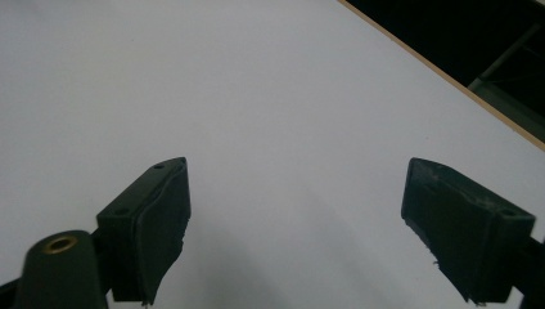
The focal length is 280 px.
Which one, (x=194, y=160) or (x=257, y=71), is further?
(x=257, y=71)

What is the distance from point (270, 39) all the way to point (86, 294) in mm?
280

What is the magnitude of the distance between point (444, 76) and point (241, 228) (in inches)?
17.52

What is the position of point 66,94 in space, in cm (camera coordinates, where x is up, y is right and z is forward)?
(3.4, -11.7, 15.8)

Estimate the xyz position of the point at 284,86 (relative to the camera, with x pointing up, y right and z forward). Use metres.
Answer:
(0.057, 0.011, 0.237)

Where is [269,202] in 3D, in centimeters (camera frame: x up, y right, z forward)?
(-2.7, -0.1, 15.6)

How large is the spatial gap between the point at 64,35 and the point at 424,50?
1766 mm

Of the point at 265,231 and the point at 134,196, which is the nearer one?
the point at 134,196

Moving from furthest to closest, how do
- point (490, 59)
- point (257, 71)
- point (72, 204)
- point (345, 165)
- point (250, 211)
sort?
point (490, 59) > point (257, 71) > point (345, 165) > point (250, 211) > point (72, 204)

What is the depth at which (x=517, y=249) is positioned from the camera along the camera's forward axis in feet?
0.212

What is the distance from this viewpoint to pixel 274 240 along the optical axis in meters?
0.143

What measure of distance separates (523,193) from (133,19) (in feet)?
1.235

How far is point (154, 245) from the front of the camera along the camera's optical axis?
0.068 m

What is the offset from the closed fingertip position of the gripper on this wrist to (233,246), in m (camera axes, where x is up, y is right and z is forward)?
(-0.037, -0.027, 0.021)

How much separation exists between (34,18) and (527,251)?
0.281 metres

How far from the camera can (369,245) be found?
0.160 metres

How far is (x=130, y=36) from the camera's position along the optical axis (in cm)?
21.3

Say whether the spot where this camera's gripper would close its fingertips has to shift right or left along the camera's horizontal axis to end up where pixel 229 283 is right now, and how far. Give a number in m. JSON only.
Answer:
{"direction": "left", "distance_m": 0.027}

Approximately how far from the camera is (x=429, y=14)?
1445 mm

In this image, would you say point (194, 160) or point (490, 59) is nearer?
point (194, 160)

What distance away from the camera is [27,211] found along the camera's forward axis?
0.114 m

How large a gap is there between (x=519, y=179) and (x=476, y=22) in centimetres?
146.6

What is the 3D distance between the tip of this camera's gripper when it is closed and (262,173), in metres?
0.058

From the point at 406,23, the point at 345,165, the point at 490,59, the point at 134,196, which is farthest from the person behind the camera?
the point at 406,23

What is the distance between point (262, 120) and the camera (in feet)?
0.655

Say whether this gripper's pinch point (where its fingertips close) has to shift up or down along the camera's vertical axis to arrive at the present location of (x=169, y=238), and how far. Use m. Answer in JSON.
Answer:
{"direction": "down", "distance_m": 0.017}

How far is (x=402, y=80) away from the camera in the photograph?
0.331 meters
